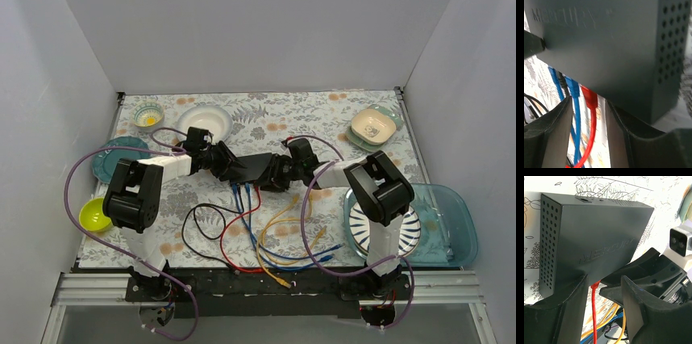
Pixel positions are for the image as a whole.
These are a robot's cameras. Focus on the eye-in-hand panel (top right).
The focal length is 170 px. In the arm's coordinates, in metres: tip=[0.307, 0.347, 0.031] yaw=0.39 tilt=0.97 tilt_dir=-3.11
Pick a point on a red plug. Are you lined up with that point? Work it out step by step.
Red plug: at (590, 95)
Spot straight below the gripper: (588, 99)
Gap right in the picture: about 0.002 m
Gap up in the picture: about 0.004 m
Picture right, in the arm's axes = (cos(yaw), sin(yaw)) = (cos(0.39), sin(0.39)) = (0.925, 0.380)
Picture up, in the arm's axes = (-sin(yaw), cos(yaw)) = (-0.380, 0.925)
Move = gap right * picture right + gap up * picture up = 0.002 * (0.925, 0.380) + 0.004 * (-0.380, 0.925) = (0.000, 0.004) m
Goal = tip + move = (0.307, 0.347) + (0.000, 0.004) = (0.307, 0.351) m
Distance to move = sqrt(0.000^2 + 0.004^2) = 0.004 m
Lined up (within 0.02 m)? 0.004 < 0.02, so yes
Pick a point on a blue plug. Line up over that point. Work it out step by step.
Blue plug: at (573, 86)
Spot straight below the gripper: (588, 99)
Gap right in the picture: about -0.025 m
Gap up in the picture: about -0.001 m
Picture right, in the arm's axes = (cos(yaw), sin(yaw)) = (cos(0.39), sin(0.39)) = (0.925, 0.380)
Picture up, in the arm's axes = (-sin(yaw), cos(yaw)) = (-0.380, 0.925)
Move = gap right * picture right + gap up * picture up = -0.025 * (0.925, 0.380) + (-0.001) * (-0.380, 0.925) = (-0.023, -0.010) m
Goal = tip + move = (0.307, 0.347) + (-0.023, -0.010) = (0.284, 0.337) m
Distance to move = sqrt((-0.023)^2 + (-0.010)^2) = 0.025 m
Lined up before moving (within 0.02 m)? 0.025 >= 0.02, so no
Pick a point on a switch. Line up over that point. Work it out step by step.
Switch: at (615, 29)
Spot straight below the gripper: (588, 99)
Gap right in the picture: about 0.037 m
Gap up in the picture: about 0.074 m
Picture right, in the arm's axes = (cos(yaw), sin(yaw)) = (cos(0.39), sin(0.39)) = (0.925, 0.380)
Picture up, in the arm's axes = (-sin(yaw), cos(yaw)) = (-0.380, 0.925)
Move = gap right * picture right + gap up * picture up = 0.037 * (0.925, 0.380) + 0.074 * (-0.380, 0.925) = (0.006, 0.083) m
Goal = tip + move = (0.307, 0.347) + (0.006, 0.083) = (0.313, 0.430) m
Distance to move = sqrt(0.006^2 + 0.083^2) = 0.083 m
Lined up before moving (within 0.02 m)? 0.083 >= 0.02, so no
